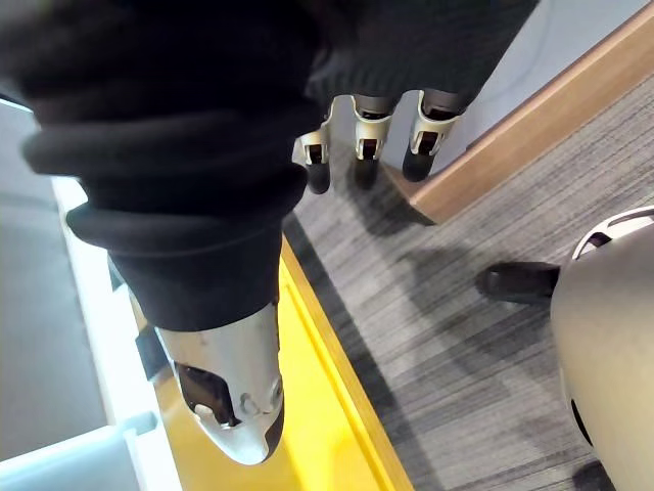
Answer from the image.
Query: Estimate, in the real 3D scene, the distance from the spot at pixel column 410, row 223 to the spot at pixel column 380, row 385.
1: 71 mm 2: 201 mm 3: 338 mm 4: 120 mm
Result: 3
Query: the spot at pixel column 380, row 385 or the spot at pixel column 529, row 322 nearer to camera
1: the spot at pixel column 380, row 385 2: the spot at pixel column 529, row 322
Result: 2
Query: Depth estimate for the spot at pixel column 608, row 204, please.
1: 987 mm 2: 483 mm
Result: 2
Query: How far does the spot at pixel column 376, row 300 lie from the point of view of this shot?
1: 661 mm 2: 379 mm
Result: 1
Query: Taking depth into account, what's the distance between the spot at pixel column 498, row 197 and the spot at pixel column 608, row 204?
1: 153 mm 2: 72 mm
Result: 1
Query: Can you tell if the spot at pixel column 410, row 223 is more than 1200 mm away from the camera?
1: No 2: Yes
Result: 1
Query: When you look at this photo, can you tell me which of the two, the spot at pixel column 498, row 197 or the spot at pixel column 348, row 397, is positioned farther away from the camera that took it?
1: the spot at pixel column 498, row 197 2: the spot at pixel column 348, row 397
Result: 1
